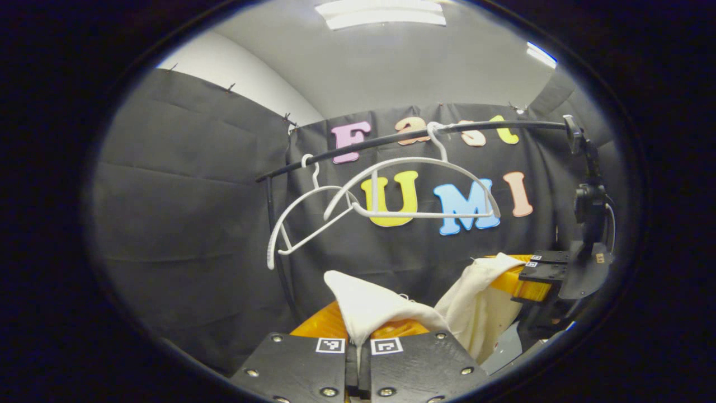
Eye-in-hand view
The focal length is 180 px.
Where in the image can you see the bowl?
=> I can't see the bowl here.
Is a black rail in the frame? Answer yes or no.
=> yes
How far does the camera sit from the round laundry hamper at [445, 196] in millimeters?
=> No round laundry hamper in view, so I can't say.
